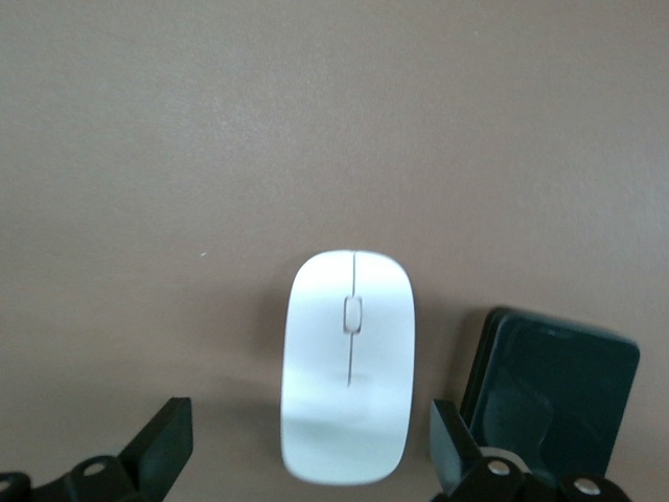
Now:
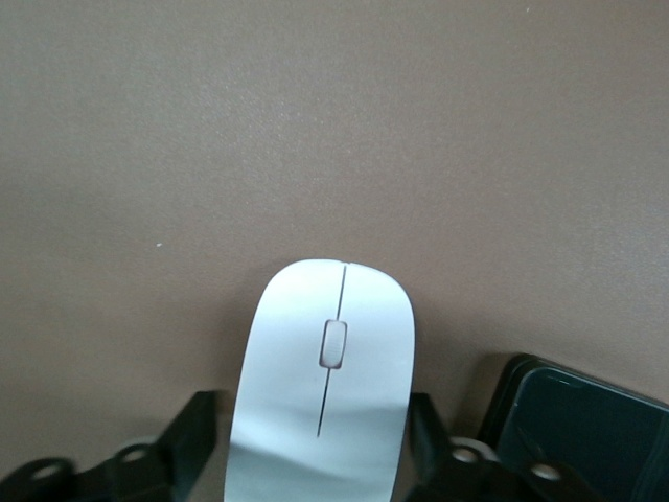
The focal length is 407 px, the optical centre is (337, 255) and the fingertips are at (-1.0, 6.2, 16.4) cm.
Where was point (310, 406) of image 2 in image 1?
[339, 365]
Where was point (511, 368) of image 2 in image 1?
[490, 320]
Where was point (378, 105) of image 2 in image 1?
[365, 123]
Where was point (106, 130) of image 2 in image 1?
[148, 167]
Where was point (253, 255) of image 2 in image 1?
[279, 254]
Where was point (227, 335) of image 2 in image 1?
[265, 320]
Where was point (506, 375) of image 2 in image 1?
[487, 326]
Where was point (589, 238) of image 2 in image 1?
[542, 210]
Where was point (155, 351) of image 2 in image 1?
[209, 340]
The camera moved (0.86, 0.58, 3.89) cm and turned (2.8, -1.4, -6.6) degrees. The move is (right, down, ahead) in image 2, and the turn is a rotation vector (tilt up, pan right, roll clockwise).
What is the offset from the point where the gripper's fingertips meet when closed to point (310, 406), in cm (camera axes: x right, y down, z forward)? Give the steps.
Same point in image 1: (339, 365)
Lens distortion: small
With the camera's turn undone = (339, 365) rotated by (-2.8, 1.4, 6.6) degrees = (335, 387)
Shift in x = 335 − 310 = 25 px
Pixels from centre = 335 − 337 = -2 px
Depth = (focal length × move right − pixels from centre × move ahead) / shift = (407 × 0.86 − (-2) × 3.89) / 25 = (350.02 − (-7.78)) / 25 = 357.8 / 25 = 14.3 cm
Right of the camera = (x − centre x) × depth / focal length = (310 − 337) × 14.3 / 407 = -0.9 cm
Down from the camera = (y − centre y) × depth / focal length = (406 − 255) × 14.3 / 407 = 5.3 cm
From the fingertips = (right, down, depth) − fingertips = (-0.9, 5.3, 14.3) − (-1.0, 6.2, 16.4) = (0.1, -0.9, -2.1) cm
If I closed now, would that point be between the fingertips? maybe
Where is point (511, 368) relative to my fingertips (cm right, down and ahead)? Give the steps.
Same point in image 1: (490, 320)
Lens distortion: small
With the camera's turn undone = (490, 320) rotated by (-2.8, 1.4, 6.6) degrees = (493, 359)
Shift in x = 493 − 511 = -18 px
Pixels from centre = 493 − 337 = 156 px
Depth = (focal length × move right − pixels from centre × move ahead) / shift = (407 × 0.86 − 156 × 3.89) / (-18) = (350.02 − 606.84) / (-18) = -256.82 / (-18) = 14.3 cm
Right of the camera = (x − centre x) × depth / focal length = (511 − 337) × 14.3 / 407 = 6.1 cm
Down from the camera = (y − centre y) × depth / focal length = (368 − 255) × 14.3 / 407 = 4.0 cm
From the fingertips = (right, down, depth) − fingertips = (6.1, 4.0, 14.3) − (-1.0, 6.2, 16.4) = (7.1, -2.2, -2.1) cm
If I closed now, would that point be between the fingertips? no
